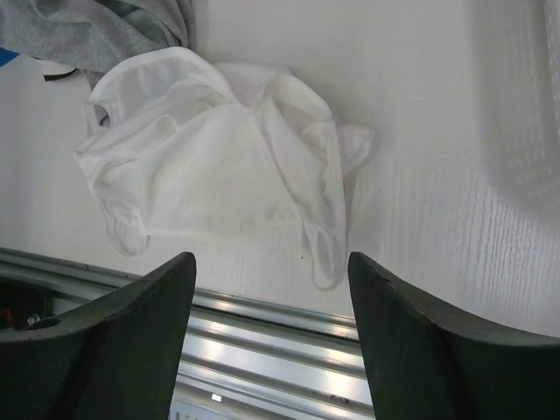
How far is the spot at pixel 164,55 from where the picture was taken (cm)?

About 28.0 cm from the camera.

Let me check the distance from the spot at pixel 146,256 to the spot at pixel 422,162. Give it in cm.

Somewhere around 27.6 cm.

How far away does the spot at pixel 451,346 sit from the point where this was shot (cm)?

I'd say 6.4 cm.

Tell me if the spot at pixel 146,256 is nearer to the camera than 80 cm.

yes

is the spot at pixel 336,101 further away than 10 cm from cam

yes

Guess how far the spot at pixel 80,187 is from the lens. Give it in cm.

Around 38.2 cm.

